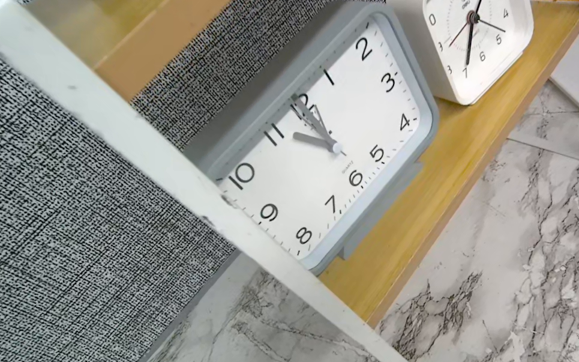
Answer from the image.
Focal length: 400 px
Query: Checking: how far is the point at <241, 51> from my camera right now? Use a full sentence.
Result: Looking through the camera, the point at <241, 51> is about 58.2 centimetres away.
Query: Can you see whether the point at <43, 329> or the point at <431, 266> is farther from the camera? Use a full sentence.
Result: Of the point at <43, 329> and the point at <431, 266>, the one with the larger depth is the point at <43, 329>.
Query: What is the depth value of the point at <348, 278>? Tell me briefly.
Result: The depth of the point at <348, 278> is 24.7 centimetres.
